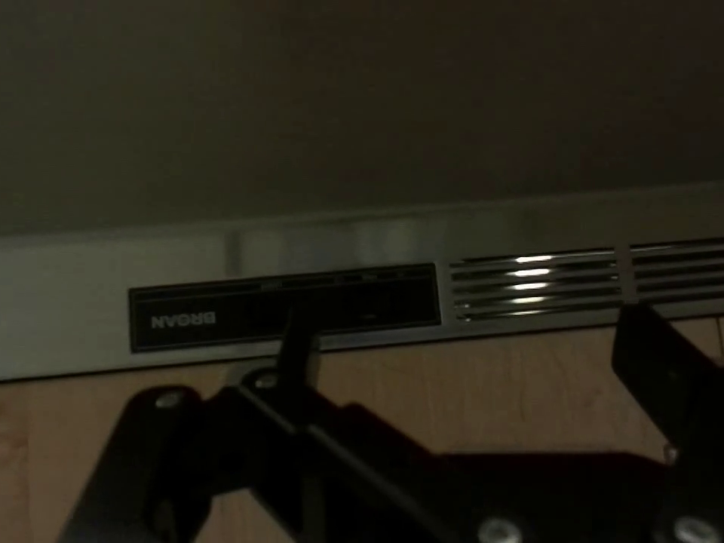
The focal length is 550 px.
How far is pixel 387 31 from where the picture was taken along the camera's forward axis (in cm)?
18.1

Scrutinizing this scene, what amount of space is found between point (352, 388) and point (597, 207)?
0.15 metres

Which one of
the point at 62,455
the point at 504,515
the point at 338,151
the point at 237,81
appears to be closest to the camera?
the point at 504,515

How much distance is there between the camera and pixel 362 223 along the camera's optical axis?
0.866ft

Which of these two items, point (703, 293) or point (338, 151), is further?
point (703, 293)

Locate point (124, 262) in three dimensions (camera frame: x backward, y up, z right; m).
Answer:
(-0.258, 0.004, -0.110)

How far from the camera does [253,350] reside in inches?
10.07

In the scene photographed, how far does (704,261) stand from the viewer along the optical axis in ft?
0.88

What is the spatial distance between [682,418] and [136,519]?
4.60 inches

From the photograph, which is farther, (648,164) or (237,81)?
(648,164)

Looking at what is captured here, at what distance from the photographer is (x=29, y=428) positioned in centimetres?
25.0

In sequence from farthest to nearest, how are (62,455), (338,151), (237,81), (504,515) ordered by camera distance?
1. (62,455)
2. (338,151)
3. (237,81)
4. (504,515)

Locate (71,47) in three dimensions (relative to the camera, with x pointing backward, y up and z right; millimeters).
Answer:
(-174, 70, -91)

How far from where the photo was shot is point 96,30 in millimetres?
171

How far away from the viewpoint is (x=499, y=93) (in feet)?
0.69

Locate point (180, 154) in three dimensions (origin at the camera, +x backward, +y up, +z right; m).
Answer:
(-0.220, 0.047, -0.072)

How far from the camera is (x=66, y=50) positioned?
0.575 ft

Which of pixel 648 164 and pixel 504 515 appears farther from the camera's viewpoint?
pixel 648 164

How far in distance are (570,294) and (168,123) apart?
192mm

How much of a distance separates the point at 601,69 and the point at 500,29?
0.05 m

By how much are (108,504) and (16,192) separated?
194mm

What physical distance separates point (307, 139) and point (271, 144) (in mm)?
14

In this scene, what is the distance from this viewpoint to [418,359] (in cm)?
25.9
